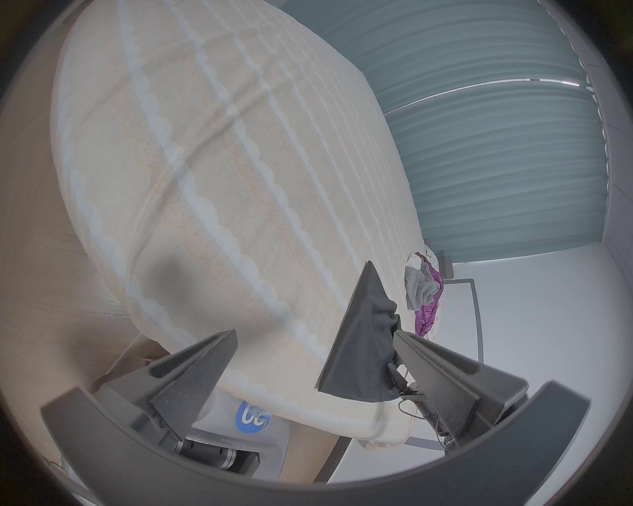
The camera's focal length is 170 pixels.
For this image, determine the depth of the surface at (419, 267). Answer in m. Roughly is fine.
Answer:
0.66 metres.
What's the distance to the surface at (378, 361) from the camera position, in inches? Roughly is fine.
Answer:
11 inches.
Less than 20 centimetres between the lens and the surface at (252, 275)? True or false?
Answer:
True.
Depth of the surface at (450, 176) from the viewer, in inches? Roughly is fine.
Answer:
47 inches.
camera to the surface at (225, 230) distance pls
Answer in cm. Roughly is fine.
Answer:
13 centimetres.
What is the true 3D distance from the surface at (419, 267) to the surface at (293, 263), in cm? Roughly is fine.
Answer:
67 centimetres.
